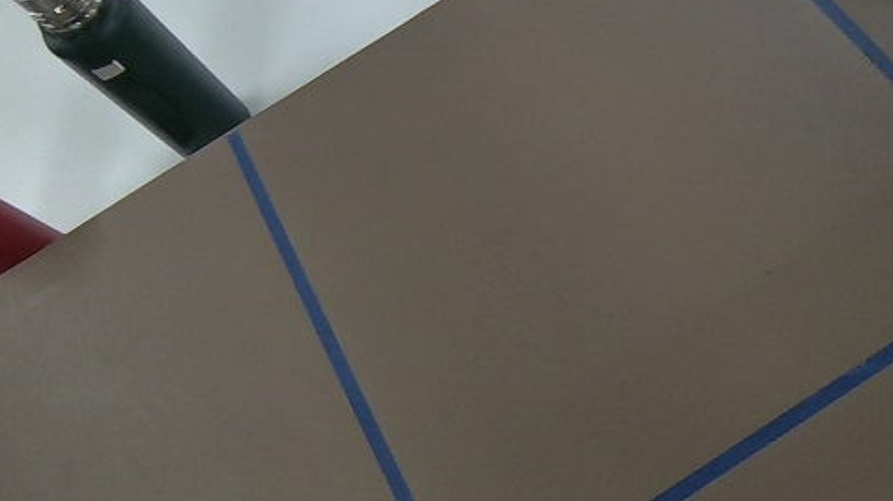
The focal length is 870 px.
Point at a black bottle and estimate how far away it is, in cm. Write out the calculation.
Location: (98, 25)
Edges: (89, 81), (152, 18)
Size in the image = √((152 - 89)² + (81 - 18)²) = 89 px
Actual size ≈ 6.4 cm
Distance = focal length × actual size / size in the image = 870 × 6.4 / 89 = 62.6 cm
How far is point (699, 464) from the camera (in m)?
0.496
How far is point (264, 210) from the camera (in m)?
0.623
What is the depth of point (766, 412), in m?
0.500
